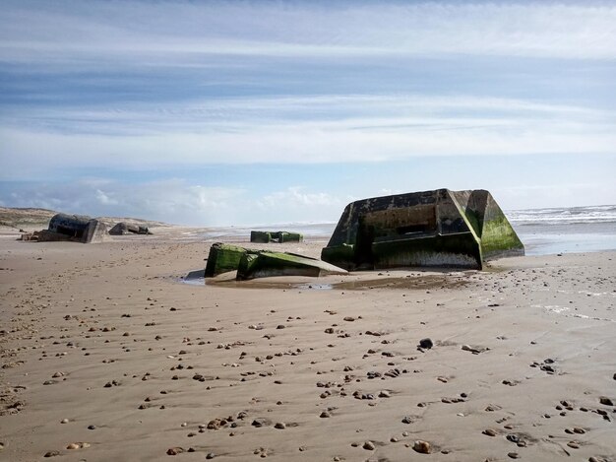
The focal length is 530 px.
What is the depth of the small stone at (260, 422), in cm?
335.5
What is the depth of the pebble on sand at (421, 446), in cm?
292.0
